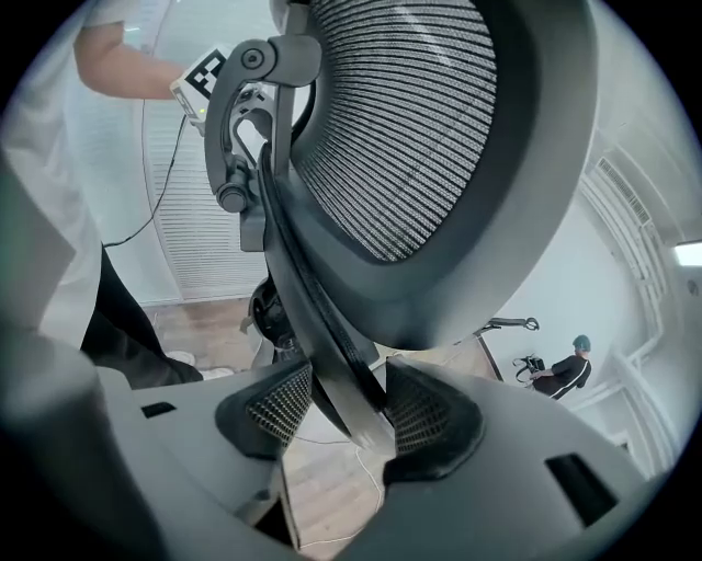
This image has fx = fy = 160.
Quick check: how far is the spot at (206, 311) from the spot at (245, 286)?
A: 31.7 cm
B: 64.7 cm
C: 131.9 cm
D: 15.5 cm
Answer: A
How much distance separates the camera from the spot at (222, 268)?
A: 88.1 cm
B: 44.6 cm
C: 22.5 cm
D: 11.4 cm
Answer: A
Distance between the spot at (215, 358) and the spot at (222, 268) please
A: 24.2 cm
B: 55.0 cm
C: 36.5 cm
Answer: B
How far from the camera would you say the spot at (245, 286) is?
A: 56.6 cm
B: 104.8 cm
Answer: B
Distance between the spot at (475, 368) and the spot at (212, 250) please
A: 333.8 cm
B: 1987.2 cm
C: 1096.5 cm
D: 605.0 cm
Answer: A
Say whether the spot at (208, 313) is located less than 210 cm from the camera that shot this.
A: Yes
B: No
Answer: A
